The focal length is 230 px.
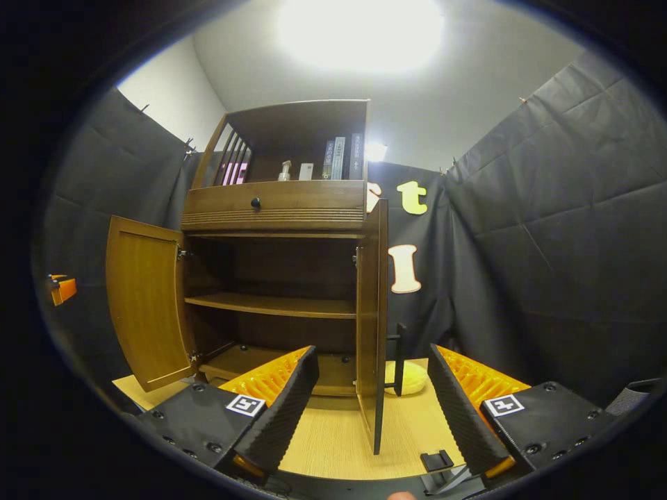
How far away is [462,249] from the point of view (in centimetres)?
109.4

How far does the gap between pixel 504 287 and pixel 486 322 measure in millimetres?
228

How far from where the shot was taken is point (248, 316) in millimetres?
892

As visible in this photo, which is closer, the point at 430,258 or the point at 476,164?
the point at 476,164

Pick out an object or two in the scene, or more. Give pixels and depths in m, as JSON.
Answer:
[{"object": "brown wooden shoe cabinet", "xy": [276, 208], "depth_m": 0.558}]

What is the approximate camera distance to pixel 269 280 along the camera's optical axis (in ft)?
2.91

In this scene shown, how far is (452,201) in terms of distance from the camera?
50.61 inches

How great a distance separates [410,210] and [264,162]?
0.97 m

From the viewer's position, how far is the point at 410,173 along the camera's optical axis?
148.3cm

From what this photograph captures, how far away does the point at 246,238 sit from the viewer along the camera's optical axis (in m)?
0.63

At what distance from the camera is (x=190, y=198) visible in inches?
23.09

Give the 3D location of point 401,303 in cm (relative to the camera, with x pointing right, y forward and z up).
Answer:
(40.2, 125.2, -36.3)

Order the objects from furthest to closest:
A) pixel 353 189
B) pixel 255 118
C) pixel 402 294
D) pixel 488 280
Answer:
pixel 402 294, pixel 488 280, pixel 255 118, pixel 353 189

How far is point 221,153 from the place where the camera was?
2.425ft

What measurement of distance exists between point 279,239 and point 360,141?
47.8 centimetres

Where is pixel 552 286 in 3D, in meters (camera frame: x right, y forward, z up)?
(0.672, 0.435, -0.129)

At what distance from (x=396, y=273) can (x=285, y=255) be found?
70.7 centimetres

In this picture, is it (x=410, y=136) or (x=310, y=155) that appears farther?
(x=410, y=136)
